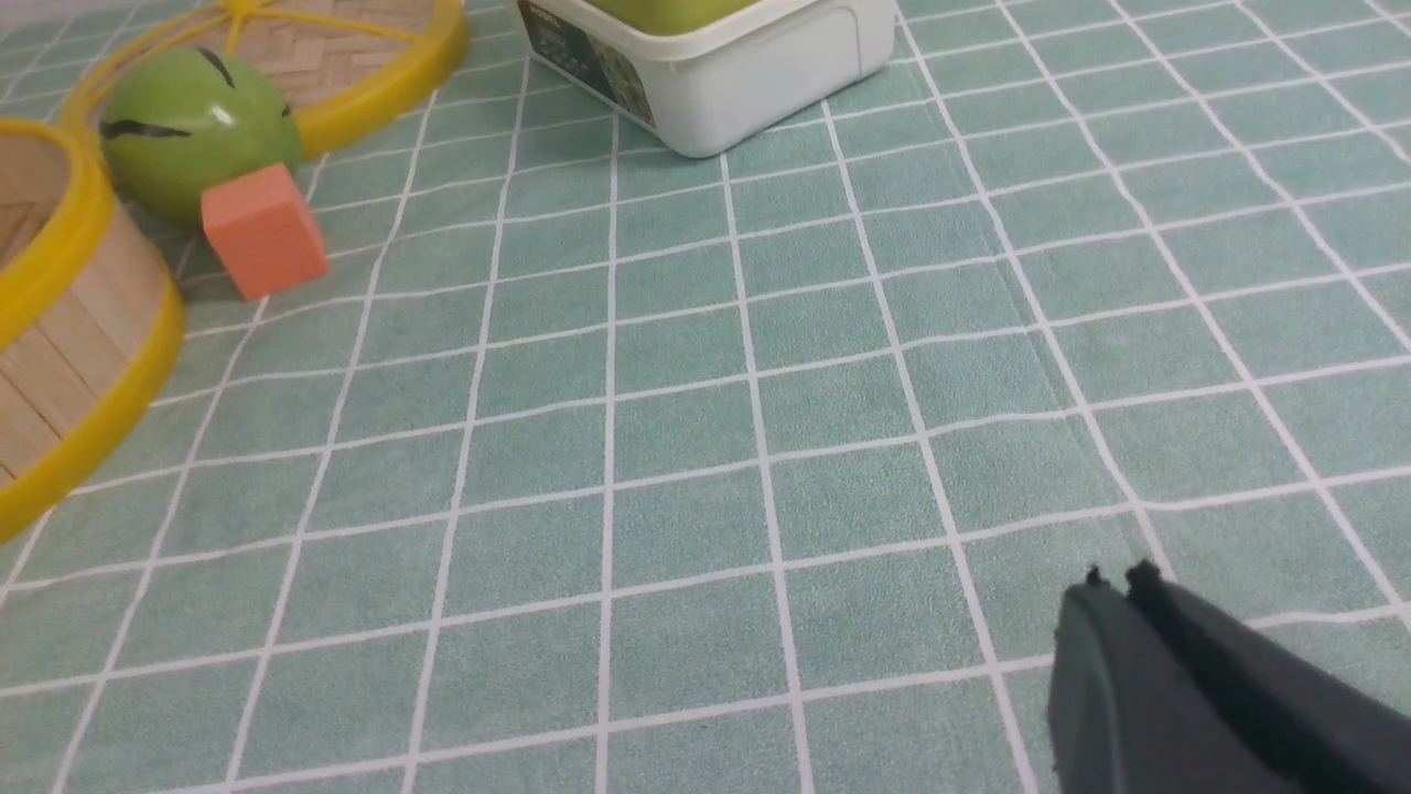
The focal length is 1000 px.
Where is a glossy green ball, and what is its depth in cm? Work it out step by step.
Position in the image: (198, 125)
Edges: (153, 57), (222, 182)
Size in the image = sqrt((222 - 153)^2 + (182 - 57)^2) = 143 px
Actual size: about 5.8 cm
Distance from the camera = focal length * actual size / size in the image = 1000 * 5.8 / 143 = 40.6 cm
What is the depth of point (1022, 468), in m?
0.286
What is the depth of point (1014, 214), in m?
0.368
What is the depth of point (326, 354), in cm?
37.7
